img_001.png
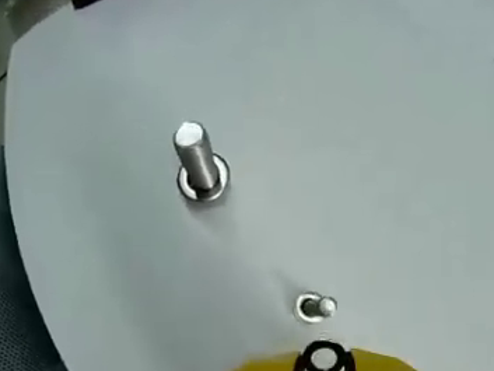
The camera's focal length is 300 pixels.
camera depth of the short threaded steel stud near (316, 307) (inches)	7
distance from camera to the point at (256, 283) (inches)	7
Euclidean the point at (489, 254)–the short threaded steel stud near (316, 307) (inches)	6
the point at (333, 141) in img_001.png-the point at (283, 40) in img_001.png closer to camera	point at (333, 141) in img_001.png
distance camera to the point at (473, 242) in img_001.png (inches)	7
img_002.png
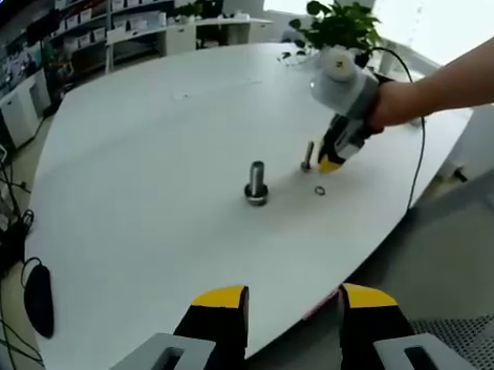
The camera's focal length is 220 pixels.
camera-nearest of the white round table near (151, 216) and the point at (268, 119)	white round table near (151, 216)
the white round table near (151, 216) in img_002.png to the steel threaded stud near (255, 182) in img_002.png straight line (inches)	6
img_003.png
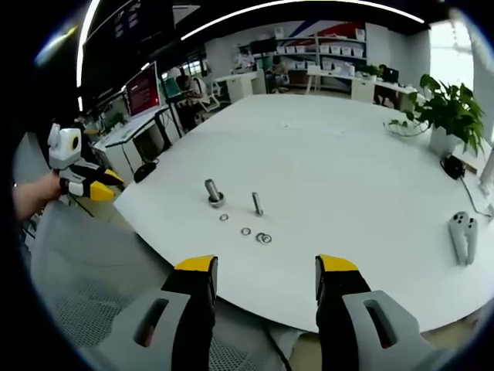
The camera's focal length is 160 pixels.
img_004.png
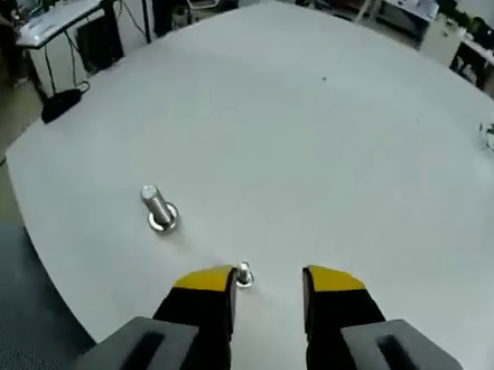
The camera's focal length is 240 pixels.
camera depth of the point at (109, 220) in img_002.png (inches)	12
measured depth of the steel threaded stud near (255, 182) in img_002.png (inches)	12
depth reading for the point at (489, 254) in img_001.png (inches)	7
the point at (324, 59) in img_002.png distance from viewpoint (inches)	8
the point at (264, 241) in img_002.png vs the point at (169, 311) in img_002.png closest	point at (169, 311) in img_002.png
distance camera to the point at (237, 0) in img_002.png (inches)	144
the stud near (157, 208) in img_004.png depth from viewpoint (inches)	9
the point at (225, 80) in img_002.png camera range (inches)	27
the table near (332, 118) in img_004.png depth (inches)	15
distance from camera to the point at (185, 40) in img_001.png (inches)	11
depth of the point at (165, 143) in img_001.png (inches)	9
